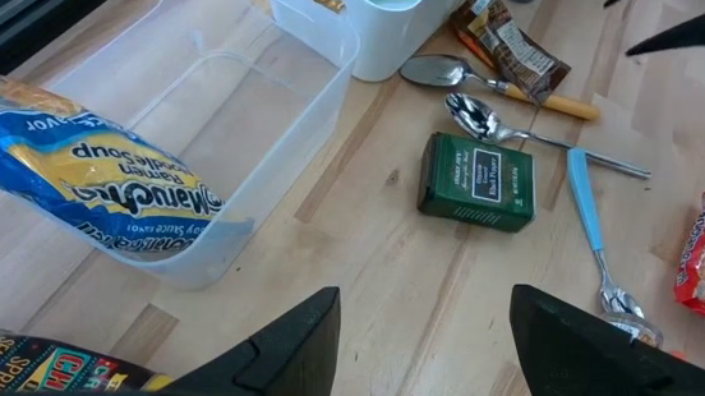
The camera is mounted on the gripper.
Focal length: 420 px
**If the green box near (478, 188) were slid sideways to the nearer side edge of the photo, which edge would it reach, right or left?
Options: left | right**
right

**If I add a logo on one half, which half keeps it off the green box near (478, 188), left or right?
Options: right | left**
left

